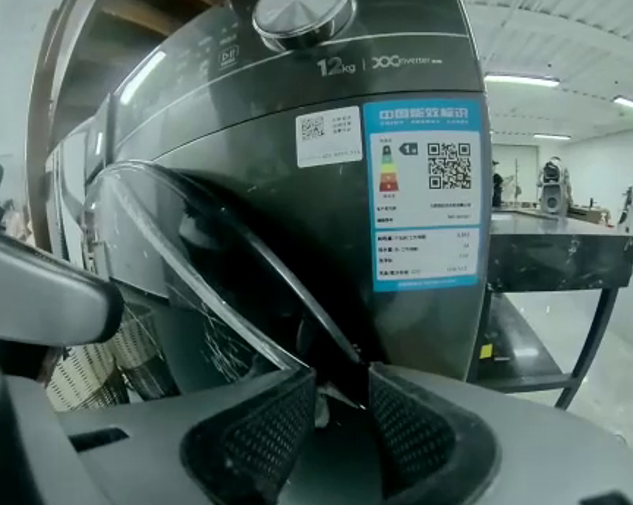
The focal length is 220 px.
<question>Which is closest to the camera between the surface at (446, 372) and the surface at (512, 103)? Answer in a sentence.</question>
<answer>Of the surface at (446, 372) and the surface at (512, 103), nearest the camera position is the surface at (446, 372).</answer>
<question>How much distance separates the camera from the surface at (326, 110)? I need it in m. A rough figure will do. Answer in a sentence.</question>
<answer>Along the camera's viewing axis, the surface at (326, 110) is 0.12 m out.</answer>
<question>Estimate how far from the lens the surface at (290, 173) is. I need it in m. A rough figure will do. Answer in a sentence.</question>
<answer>In this image, the depth of the surface at (290, 173) is roughly 0.13 m.</answer>
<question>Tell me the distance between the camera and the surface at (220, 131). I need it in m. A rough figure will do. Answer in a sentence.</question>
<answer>The z-distance from the camera to the surface at (220, 131) is 0.15 m.</answer>
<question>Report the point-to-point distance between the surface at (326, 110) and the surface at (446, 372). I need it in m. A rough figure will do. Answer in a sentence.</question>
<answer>Going straight from the surface at (326, 110) to the surface at (446, 372) covers 0.19 m.</answer>
